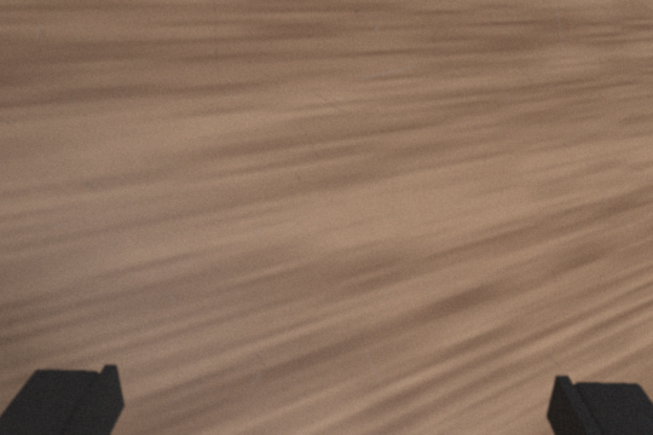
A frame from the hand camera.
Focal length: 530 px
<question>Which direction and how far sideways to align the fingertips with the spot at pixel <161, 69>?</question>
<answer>Left by 44 millimeters</answer>
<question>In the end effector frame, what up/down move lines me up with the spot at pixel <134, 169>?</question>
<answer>Up by 25 millimeters</answer>
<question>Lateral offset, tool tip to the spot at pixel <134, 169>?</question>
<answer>Left by 47 millimeters</answer>
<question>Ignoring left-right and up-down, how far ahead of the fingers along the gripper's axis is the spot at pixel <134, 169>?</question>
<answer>About 43 millimeters</answer>
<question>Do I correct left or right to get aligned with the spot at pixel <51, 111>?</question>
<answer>Left</answer>
